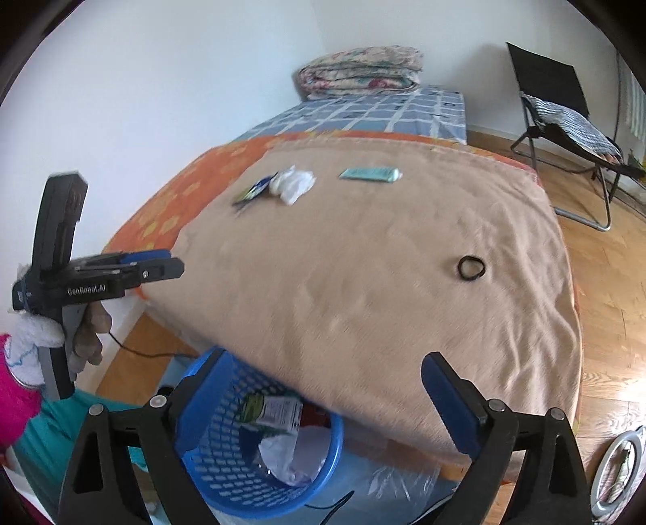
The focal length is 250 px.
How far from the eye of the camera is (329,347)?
9.45 inches

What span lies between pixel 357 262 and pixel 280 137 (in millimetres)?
648

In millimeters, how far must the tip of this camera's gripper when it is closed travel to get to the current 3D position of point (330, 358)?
111

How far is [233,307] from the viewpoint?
29.5cm

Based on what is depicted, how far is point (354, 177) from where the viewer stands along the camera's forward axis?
1.357ft

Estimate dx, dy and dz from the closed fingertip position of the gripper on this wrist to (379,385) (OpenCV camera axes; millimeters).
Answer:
(48, 58, 80)

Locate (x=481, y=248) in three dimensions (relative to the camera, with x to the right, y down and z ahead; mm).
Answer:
(200, -41, 273)

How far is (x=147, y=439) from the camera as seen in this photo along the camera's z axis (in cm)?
4.7

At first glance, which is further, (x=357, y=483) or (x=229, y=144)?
(x=229, y=144)

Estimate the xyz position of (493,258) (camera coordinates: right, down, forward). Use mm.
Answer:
(212, -28, 261)

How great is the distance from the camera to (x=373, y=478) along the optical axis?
1.199ft

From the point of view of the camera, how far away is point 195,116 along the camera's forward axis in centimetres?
78.1

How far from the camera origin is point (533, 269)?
23.7cm

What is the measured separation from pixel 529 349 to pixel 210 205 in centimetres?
58.6

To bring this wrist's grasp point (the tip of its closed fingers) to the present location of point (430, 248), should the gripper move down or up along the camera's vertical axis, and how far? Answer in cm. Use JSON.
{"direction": "up", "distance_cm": 7.7}

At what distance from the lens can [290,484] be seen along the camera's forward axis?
333 mm

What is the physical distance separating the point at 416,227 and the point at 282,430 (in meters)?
0.38

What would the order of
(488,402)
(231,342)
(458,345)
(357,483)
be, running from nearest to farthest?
(488,402) < (458,345) < (231,342) < (357,483)

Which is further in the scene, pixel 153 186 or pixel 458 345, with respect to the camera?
pixel 153 186

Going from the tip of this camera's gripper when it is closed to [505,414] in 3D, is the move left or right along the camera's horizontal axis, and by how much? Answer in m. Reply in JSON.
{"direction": "right", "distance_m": 0.059}

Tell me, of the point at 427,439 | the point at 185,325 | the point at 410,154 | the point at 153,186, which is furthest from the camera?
the point at 153,186

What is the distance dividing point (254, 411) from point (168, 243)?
38.4 centimetres

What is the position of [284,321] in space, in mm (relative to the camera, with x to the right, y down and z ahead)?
(-45, 45, 268)

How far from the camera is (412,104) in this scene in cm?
88.1

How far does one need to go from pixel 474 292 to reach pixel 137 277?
0.33 meters

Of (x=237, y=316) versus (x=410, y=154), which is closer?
(x=237, y=316)

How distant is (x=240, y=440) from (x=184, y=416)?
1.490ft
